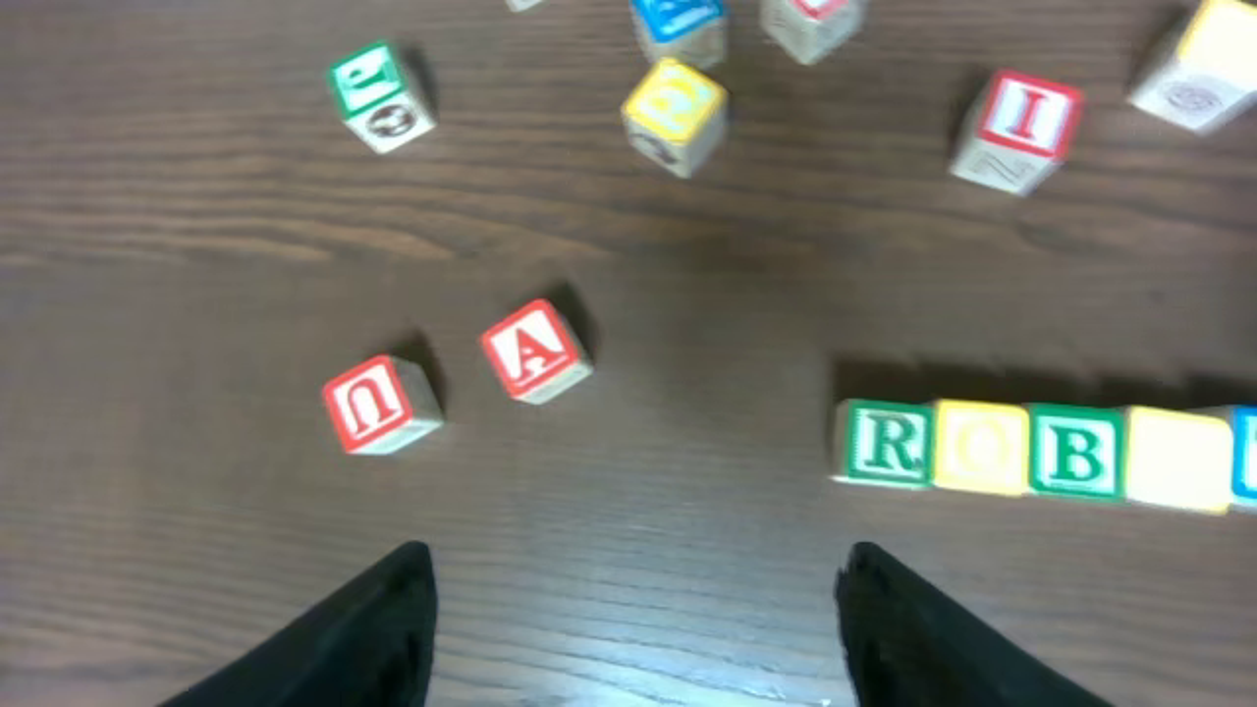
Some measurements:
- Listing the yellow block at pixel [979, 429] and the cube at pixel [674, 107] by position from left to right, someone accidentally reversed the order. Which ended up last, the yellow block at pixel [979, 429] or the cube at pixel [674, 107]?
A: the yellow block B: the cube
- B
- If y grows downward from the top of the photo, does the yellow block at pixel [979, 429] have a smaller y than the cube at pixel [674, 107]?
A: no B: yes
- A
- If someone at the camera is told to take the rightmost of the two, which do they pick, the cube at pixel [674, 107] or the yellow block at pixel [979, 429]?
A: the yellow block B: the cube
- A
